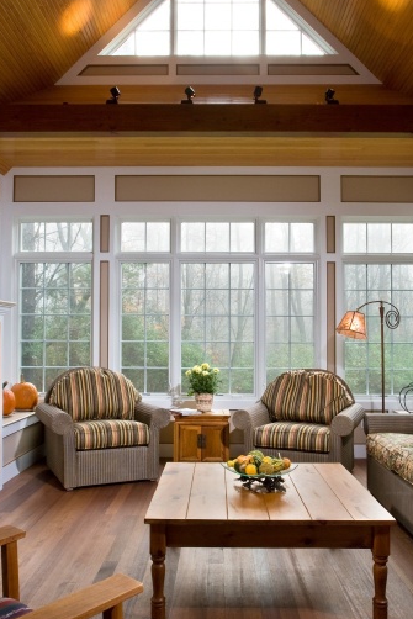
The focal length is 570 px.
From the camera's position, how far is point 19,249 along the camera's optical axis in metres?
6.10

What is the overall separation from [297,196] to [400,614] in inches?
170

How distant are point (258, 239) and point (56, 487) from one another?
10.4 feet

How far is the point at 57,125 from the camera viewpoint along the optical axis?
486 cm

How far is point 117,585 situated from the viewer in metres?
1.53

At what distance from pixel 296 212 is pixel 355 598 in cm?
409

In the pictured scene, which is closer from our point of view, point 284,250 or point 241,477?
point 241,477

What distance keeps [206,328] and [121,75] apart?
267 centimetres

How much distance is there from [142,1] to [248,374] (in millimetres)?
3881

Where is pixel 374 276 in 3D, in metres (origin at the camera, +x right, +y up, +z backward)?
(1.80, 0.35, -6.06)

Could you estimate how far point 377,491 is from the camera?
408 centimetres

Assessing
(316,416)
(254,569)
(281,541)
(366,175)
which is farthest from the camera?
(366,175)

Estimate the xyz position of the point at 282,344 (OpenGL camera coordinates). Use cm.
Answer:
(81, -37, -602)

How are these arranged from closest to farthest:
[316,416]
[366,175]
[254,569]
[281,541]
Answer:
[281,541] < [254,569] < [316,416] < [366,175]

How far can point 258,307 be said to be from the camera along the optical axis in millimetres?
6027

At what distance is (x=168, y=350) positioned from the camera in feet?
19.8

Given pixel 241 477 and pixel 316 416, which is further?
pixel 316 416

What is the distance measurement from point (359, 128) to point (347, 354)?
7.66ft

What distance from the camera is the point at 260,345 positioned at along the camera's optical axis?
5.98 meters

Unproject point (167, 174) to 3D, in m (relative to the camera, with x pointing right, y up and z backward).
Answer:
(-0.41, 1.42, -5.97)

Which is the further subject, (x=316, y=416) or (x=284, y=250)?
(x=284, y=250)

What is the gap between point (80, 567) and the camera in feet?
9.83

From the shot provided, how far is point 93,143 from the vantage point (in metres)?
5.34
